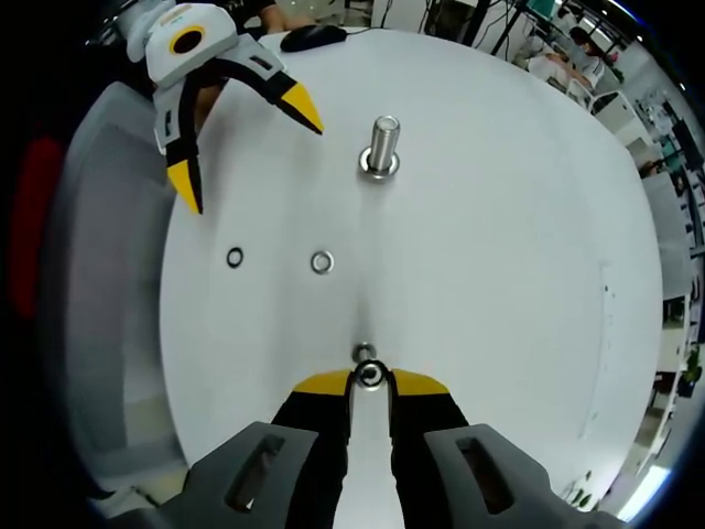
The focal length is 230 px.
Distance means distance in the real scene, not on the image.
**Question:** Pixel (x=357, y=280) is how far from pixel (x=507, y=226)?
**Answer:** about 0.165 m

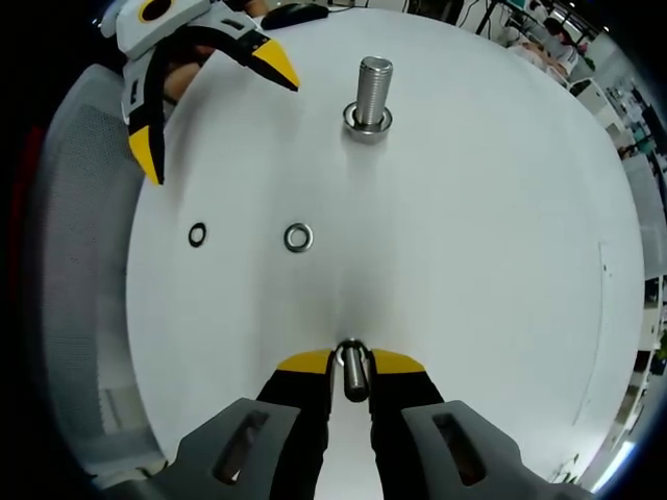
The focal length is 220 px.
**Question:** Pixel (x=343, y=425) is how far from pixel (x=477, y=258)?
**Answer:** about 0.156 m

